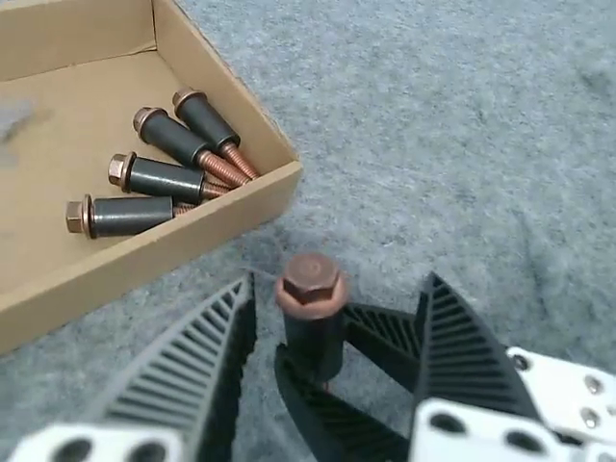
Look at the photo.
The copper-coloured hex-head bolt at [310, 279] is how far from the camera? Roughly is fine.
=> It's about 11 cm away.
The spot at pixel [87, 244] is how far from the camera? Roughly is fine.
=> It's about 19 cm away.
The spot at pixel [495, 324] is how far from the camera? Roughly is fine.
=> It's about 20 cm away.
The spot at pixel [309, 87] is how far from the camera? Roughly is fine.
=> It's about 25 cm away.
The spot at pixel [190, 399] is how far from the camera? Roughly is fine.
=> It's about 8 cm away.
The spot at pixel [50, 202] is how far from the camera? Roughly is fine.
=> It's about 19 cm away.
